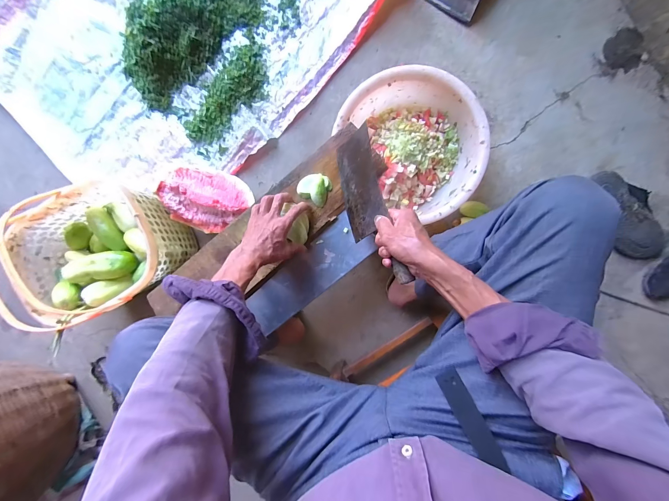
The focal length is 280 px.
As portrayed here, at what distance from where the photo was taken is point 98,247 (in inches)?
30.93

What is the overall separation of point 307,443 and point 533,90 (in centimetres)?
95.7

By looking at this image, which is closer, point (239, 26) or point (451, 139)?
point (451, 139)

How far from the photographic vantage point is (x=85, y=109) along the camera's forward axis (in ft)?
3.023

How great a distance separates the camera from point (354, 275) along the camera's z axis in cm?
83.4

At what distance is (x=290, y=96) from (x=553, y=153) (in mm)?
744

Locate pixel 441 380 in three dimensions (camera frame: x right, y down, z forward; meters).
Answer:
(0.155, 0.189, 0.409)

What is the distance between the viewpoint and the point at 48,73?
36.71 inches

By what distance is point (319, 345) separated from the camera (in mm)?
866

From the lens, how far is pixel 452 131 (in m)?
0.738

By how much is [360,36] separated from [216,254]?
2.293 feet

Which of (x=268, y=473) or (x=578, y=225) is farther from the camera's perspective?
(x=268, y=473)

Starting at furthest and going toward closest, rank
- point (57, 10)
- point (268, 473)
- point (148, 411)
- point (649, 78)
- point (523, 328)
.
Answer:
point (57, 10)
point (649, 78)
point (268, 473)
point (523, 328)
point (148, 411)

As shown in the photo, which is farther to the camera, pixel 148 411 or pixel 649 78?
pixel 649 78

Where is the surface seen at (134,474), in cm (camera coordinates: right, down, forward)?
(-15.7, 17.6, 22.1)

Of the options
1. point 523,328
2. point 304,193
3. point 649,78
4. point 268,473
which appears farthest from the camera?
point 649,78

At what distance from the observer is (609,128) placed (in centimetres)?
71.5

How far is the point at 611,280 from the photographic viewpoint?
0.748 m

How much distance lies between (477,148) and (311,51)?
0.543 metres

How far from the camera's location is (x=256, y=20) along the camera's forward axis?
82.1 centimetres

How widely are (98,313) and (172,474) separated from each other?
654mm

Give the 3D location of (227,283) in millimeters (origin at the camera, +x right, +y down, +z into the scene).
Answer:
(-154, 47, 402)

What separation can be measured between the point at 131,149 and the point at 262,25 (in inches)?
21.79
